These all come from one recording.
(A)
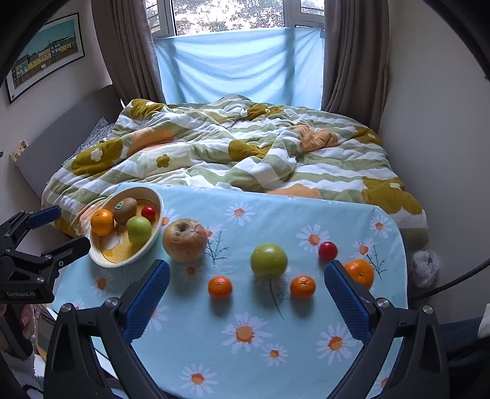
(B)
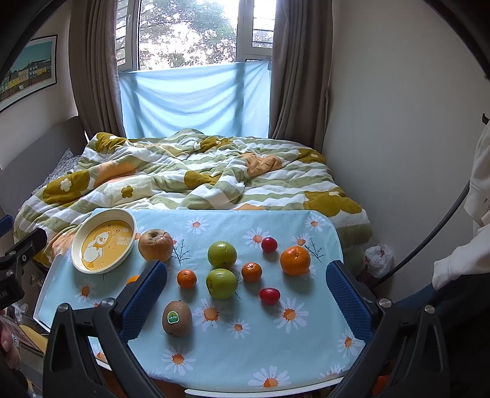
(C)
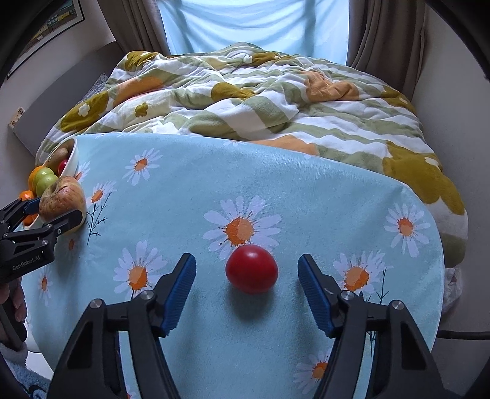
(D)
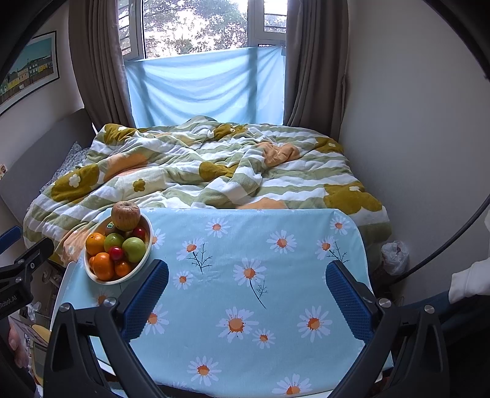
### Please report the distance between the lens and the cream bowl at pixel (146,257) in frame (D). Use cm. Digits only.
32.4

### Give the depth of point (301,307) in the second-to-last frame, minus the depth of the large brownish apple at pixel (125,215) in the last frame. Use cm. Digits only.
-22.4

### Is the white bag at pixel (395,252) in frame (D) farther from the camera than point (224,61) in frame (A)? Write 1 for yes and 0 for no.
0

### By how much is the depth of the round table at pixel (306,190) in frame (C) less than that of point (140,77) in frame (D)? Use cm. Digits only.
94.5

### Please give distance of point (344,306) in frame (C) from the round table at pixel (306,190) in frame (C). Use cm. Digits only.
10.7

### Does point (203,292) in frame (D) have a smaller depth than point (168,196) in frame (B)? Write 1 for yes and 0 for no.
1

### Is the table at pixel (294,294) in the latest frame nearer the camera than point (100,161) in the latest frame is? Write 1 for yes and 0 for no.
1

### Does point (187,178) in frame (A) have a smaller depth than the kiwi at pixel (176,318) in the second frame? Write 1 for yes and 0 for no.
0

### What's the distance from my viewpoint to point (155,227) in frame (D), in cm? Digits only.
41.7

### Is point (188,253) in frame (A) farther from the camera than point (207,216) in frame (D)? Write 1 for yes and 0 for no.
0

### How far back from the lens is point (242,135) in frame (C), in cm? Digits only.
42.8

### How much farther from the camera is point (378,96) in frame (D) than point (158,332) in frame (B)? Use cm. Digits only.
43.7

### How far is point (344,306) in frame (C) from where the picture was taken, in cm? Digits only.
6.7

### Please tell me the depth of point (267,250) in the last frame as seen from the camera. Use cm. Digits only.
37.9

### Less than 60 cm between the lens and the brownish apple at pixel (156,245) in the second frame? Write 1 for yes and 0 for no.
1

